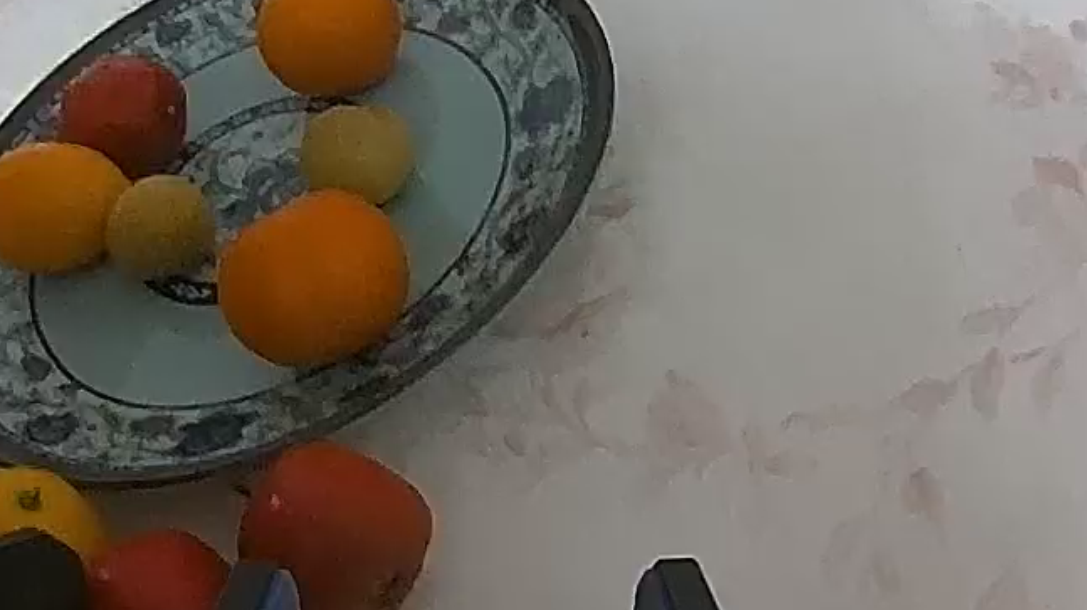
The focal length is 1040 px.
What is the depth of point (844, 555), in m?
0.156
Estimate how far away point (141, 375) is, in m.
0.215
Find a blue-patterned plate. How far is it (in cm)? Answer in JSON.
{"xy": [101, 380], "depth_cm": 21.6}
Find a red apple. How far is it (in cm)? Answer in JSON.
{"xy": [120, 106], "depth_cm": 24.1}
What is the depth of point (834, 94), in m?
0.217
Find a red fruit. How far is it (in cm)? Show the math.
Pixel: (345, 525)
Endpoints: (251, 498), (410, 589)
Size in the image = √((410 − 251)² + (589 − 498)²) = 183 px
True size ≈ 2.9 cm
Distance from the camera = focal length × true size / size in the image = 1040 × 2.9 / 183 = 16.5 cm
